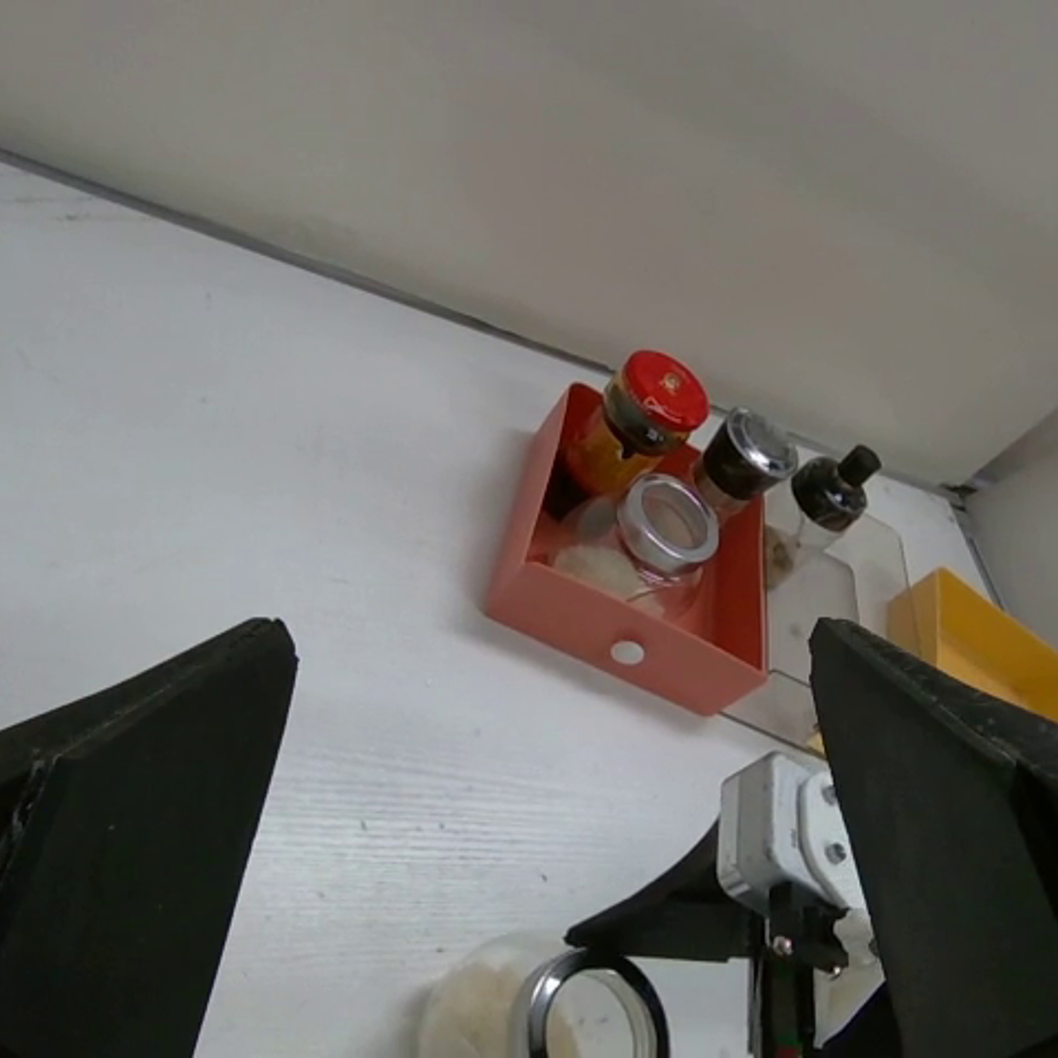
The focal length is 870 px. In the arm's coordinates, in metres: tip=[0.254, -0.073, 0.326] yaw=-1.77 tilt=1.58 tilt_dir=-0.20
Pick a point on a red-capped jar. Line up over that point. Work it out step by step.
Red-capped jar: at (653, 397)
Where the gripper would land: (200, 998)
Error right in the picture ≈ 0.166 m
Error up in the picture ≈ 0.344 m
Picture right, in the arm's axes = (cos(yaw), sin(yaw)) = (cos(-1.77), sin(-1.77)) = (-0.198, -0.980)
Picture up, in the arm's axes = (-sin(yaw), cos(yaw)) = (0.980, -0.198)
Move = error right * picture right + error up * picture up = 0.166 * (-0.198, -0.980) + 0.344 * (0.980, -0.198) = (0.304, -0.231) m
New position = tip + move = (0.254, -0.073) + (0.304, -0.231) = (0.558, -0.304) m
Distance to move = sqrt(0.304^2 + (-0.231)^2) = 0.382 m
Lined up before the move (within 0.02 m)? 0.382 >= 0.02, so no
